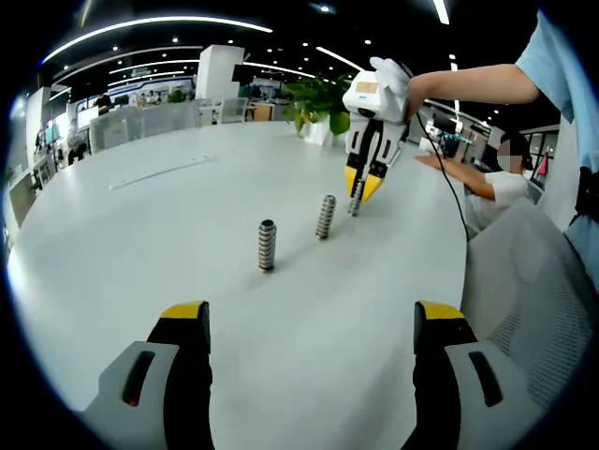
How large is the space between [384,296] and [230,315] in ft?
0.505

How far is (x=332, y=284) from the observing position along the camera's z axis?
19.7 cm

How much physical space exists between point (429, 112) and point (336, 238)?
6.645 metres

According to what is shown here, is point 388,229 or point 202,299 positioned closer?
point 202,299

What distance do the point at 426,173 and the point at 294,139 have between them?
56.4cm

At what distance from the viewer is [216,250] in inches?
8.23

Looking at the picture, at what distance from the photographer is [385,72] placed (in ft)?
0.529

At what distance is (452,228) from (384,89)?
328 mm

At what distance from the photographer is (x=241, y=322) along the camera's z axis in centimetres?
14.6

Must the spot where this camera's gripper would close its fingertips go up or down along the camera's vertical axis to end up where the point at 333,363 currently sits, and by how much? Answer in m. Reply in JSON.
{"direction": "down", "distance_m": 0.055}

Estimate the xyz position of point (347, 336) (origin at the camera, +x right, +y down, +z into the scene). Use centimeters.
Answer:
(3.5, 10.1, 14.8)

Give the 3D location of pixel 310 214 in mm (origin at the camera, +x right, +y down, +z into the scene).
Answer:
(5, -8, 304)

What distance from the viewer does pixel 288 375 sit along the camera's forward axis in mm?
113

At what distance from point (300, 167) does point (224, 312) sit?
390mm

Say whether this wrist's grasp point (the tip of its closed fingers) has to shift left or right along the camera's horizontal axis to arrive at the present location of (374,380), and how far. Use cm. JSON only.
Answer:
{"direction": "right", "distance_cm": 5.1}

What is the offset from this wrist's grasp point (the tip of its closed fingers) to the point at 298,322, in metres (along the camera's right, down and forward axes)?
(-0.011, 0.031, 0.039)

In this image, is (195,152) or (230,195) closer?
(230,195)

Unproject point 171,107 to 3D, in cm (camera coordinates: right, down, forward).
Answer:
(-72.9, -60.3, 75.6)

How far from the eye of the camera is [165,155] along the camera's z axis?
462mm

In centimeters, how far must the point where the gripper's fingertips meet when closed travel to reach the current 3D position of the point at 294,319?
5.3

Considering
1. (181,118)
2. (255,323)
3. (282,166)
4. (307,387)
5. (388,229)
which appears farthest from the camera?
(181,118)

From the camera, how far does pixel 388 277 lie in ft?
0.696

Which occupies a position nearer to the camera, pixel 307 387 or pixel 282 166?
pixel 307 387

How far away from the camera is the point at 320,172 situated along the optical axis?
46.1cm

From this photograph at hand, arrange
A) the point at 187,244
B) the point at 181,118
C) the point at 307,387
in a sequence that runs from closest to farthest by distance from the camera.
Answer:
the point at 307,387 < the point at 187,244 < the point at 181,118

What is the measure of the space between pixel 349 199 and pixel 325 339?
272 mm

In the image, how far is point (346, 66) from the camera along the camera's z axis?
469.6cm
